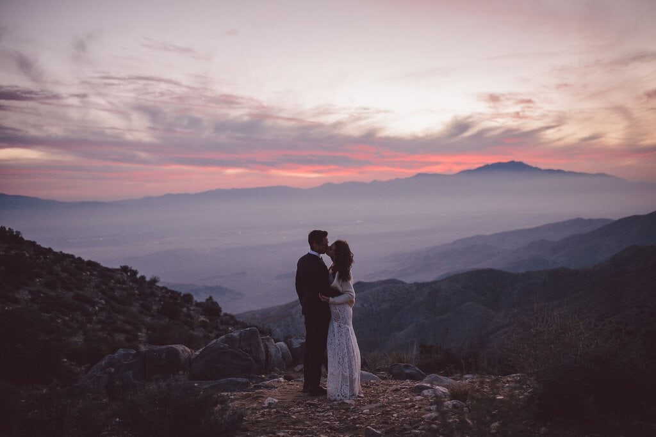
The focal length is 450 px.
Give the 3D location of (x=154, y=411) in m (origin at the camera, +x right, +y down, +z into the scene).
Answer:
(-2.09, 2.34, 5.39)

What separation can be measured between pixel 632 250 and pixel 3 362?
45.4m

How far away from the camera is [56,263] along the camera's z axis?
20.9 metres

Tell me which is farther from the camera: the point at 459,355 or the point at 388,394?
the point at 459,355

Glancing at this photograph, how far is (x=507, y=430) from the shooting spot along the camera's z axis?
4902 millimetres

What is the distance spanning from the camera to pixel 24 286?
55.3 ft

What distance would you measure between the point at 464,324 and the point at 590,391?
35.7 m

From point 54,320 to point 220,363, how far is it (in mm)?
8141

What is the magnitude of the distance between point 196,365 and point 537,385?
710cm

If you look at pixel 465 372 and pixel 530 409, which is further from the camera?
pixel 465 372

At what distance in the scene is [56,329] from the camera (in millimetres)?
14312

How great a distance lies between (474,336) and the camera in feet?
110

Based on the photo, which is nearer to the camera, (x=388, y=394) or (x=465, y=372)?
(x=388, y=394)

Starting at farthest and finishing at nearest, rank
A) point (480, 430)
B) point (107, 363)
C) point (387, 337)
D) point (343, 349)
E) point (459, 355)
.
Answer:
point (387, 337), point (459, 355), point (107, 363), point (343, 349), point (480, 430)

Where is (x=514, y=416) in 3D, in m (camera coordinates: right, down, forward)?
(2.26, 2.40, 5.42)

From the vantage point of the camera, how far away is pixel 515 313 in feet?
114

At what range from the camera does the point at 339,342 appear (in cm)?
758

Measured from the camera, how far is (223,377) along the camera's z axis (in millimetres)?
10148

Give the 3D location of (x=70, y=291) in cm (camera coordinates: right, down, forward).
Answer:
(-1061, 301, 1844)

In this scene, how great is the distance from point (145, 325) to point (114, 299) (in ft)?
9.99

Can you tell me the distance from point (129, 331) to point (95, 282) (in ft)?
19.8

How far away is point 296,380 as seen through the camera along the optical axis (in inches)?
410

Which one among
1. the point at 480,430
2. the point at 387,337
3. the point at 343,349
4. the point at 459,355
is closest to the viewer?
the point at 480,430
